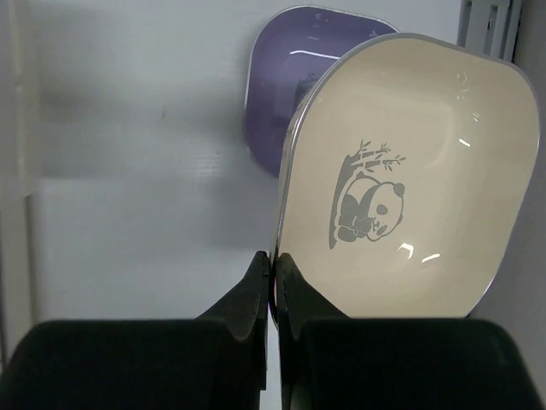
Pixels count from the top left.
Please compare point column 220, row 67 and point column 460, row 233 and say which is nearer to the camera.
point column 460, row 233
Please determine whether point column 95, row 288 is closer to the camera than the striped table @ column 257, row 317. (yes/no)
Not in the image
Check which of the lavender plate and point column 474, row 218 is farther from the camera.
lavender plate
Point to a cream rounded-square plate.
column 420, row 171
